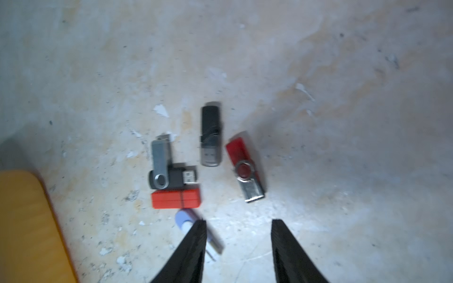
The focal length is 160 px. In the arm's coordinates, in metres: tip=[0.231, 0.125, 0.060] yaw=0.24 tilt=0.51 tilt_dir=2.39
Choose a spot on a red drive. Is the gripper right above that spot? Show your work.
Red drive: at (246, 173)
Going straight down, the gripper lands at: (252, 197)
Error right in the image ~ -0.006 m
Error up in the image ~ 0.021 m
Image right, in the arm's axes = (cos(yaw), sin(yaw)) = (cos(0.24), sin(0.24)) = (0.971, 0.238)
Image up, in the arm's axes = (-sin(yaw), cos(yaw)) = (-0.238, 0.971)
Move = error right * image right + error up * image up = -0.006 * (0.971, 0.238) + 0.021 * (-0.238, 0.971) = (-0.011, 0.019) m
Goal = tip + move = (0.231, 0.125) + (-0.011, 0.019) = (0.220, 0.144) m
Length of the move = sqrt((-0.011)**2 + 0.019**2) = 0.022 m
Lined up (within 0.02 m)? 0.022 >= 0.02, so no
